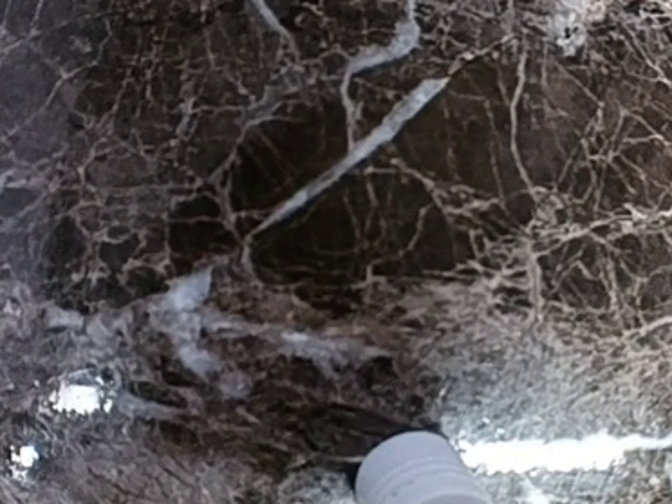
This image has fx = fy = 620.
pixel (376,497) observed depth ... 108 millimetres
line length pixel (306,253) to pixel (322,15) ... 42 millimetres
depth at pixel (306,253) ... 111 millimetres
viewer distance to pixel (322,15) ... 103 millimetres
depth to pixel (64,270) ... 104 millimetres
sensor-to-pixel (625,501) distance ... 135 millimetres
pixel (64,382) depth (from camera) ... 108 millimetres
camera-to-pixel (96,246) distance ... 105 millimetres
